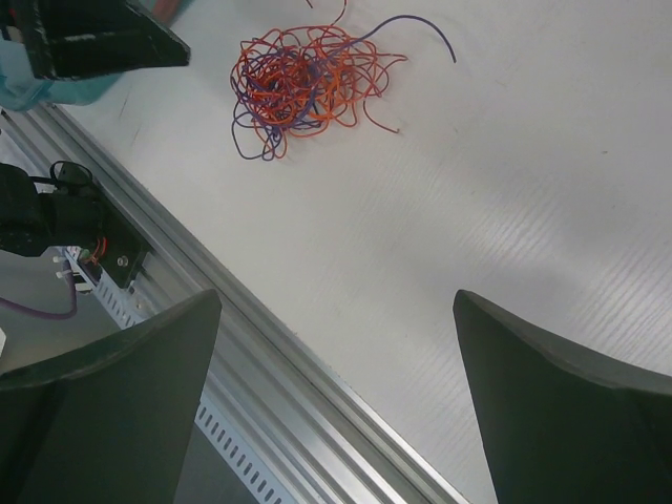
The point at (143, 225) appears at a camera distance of 18.9 inches.
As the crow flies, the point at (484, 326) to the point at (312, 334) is 10.7 inches.
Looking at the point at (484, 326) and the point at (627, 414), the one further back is the point at (484, 326).
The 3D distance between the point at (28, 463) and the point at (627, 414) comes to 3.6 inches.
